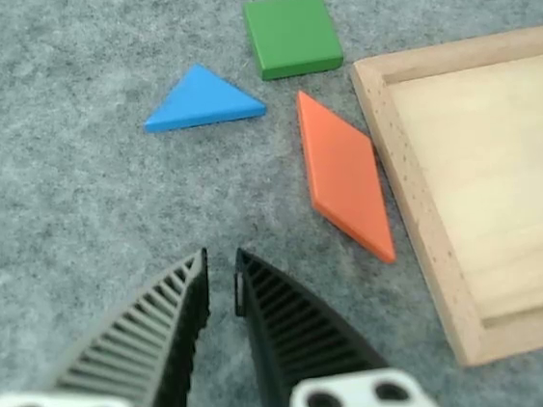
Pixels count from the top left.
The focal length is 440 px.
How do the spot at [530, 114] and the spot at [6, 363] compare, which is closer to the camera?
The spot at [6, 363].
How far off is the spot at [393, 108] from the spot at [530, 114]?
~53 mm.
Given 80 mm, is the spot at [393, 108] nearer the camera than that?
No.
